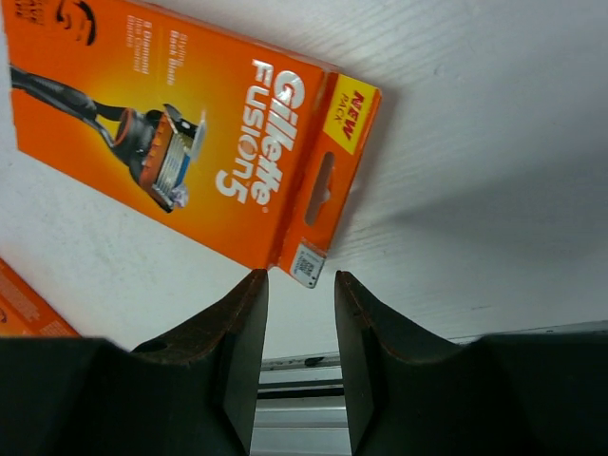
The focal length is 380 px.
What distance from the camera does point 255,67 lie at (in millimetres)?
149

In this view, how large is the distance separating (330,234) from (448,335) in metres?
0.08

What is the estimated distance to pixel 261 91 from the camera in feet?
0.50

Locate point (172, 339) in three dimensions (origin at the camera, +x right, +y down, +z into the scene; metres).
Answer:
(-0.028, 0.024, 0.079)

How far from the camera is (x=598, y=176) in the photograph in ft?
0.45

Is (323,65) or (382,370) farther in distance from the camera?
(323,65)

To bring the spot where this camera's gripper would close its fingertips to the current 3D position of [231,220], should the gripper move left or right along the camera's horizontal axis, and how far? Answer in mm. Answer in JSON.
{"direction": "left", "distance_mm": 31}

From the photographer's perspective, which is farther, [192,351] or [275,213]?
[275,213]

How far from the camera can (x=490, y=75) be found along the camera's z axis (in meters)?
0.14

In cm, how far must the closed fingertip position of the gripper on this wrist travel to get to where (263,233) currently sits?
3.5

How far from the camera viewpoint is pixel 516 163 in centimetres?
14.7

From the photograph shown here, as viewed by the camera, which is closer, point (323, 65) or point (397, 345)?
point (397, 345)

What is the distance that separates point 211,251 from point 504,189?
0.525 ft

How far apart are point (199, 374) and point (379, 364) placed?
0.092 ft

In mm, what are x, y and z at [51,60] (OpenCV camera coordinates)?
(-127, -84, 188)

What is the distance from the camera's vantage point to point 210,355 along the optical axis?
6.6cm

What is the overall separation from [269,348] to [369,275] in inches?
3.54

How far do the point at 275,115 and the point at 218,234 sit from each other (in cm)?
6.7

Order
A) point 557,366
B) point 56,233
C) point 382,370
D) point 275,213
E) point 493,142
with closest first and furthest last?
point 557,366 < point 382,370 < point 493,142 < point 275,213 < point 56,233

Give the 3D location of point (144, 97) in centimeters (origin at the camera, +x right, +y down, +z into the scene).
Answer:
(-7.4, -6.1, 17.5)

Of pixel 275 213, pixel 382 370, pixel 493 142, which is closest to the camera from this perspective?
pixel 382 370

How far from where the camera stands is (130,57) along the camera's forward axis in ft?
0.56

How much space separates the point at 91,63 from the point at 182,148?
0.202 ft

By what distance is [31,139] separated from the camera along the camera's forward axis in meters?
0.21

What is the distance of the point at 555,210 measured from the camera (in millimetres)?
147

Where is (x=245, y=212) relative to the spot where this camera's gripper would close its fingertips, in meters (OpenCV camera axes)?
(-0.024, -0.026, 0.028)

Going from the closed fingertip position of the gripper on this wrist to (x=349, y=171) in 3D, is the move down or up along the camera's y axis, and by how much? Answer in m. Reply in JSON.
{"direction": "up", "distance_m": 0.042}
